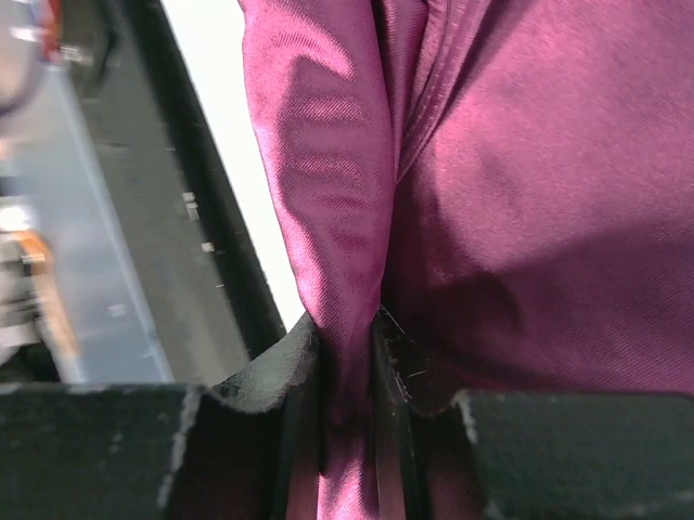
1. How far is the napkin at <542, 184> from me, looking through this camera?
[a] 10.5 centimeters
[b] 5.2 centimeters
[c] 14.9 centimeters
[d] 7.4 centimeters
a
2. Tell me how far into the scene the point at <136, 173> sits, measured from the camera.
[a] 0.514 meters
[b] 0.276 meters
b
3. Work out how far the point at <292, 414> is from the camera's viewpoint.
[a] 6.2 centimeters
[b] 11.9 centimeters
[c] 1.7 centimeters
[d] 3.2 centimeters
a
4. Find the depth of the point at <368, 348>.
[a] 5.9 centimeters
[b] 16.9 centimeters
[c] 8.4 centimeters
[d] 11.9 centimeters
d
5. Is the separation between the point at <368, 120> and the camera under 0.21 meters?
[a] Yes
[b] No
a
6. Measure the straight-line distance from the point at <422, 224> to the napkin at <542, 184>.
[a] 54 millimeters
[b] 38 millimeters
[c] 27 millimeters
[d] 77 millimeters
b
